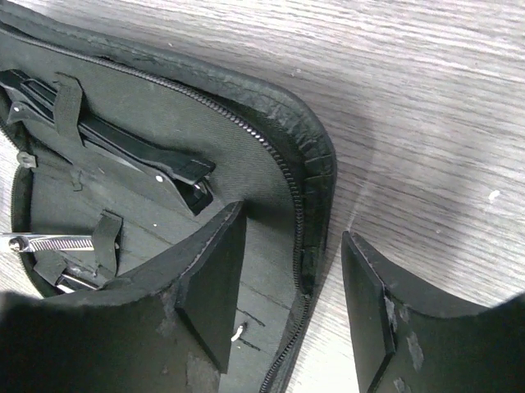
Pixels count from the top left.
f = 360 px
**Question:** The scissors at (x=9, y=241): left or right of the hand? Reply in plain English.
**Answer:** Left!

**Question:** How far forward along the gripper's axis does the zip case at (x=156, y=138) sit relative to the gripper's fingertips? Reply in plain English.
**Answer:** 3.8 centimetres forward.

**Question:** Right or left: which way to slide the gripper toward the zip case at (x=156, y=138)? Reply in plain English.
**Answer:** The answer is left.

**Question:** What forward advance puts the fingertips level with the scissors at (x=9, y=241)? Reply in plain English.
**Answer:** 4.0 centimetres or so.

